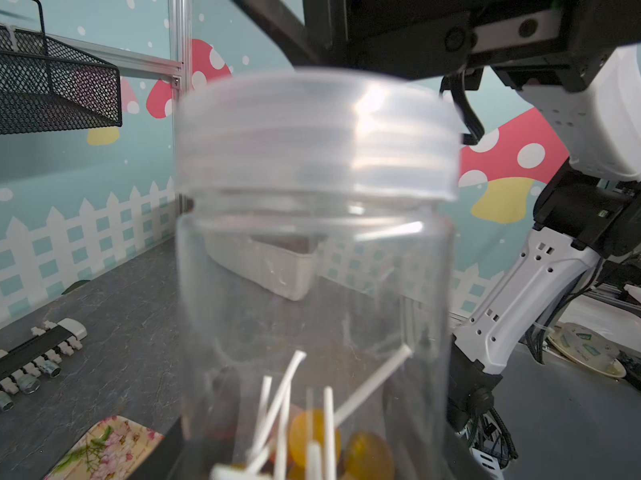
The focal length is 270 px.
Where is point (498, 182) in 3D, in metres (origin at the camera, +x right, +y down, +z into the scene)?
(0.395, -0.121, 0.614)

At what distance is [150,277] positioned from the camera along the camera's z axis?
2.032 ft

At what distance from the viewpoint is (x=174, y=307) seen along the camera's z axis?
0.56 m

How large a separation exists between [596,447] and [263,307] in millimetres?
706

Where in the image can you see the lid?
(314, 133)

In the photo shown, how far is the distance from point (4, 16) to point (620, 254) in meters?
0.87

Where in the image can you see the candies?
[314, 432]

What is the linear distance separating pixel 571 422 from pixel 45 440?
843mm

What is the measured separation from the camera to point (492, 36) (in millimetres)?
114

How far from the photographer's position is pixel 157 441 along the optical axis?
1.146 feet

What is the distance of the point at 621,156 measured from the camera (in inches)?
10.24

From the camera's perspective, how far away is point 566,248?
33.7cm

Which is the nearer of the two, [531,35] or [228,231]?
[228,231]

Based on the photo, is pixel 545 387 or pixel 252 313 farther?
pixel 545 387

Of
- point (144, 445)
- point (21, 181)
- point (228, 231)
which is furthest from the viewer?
point (21, 181)

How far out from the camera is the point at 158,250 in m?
0.72

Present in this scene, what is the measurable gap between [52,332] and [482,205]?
2.890ft

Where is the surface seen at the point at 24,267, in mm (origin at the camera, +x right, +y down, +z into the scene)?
(-561, 48, 483)

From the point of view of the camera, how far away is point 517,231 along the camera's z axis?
64.4 cm
